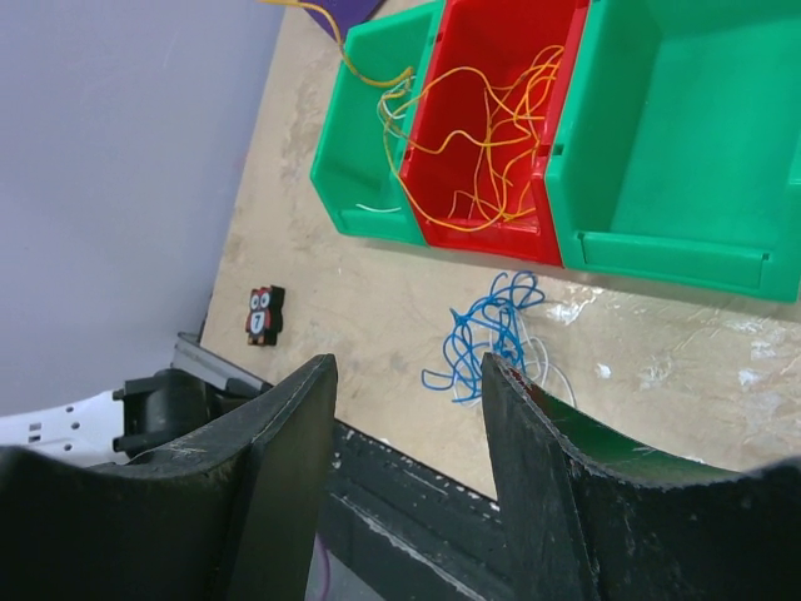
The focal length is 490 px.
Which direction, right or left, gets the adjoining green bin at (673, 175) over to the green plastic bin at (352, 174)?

Left

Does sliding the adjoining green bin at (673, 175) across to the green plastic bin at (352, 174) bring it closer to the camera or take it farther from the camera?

Farther

